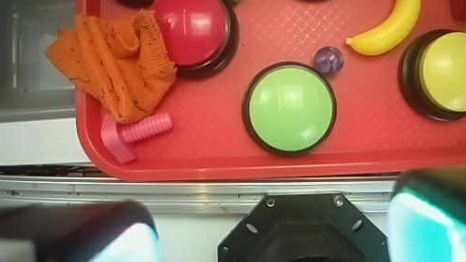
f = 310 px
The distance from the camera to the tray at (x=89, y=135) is 274 mm.
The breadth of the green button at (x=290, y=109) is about 82 mm.
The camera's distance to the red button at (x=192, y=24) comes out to 259 mm.
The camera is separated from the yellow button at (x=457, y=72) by 262 mm.
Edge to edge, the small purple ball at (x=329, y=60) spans 25 mm.
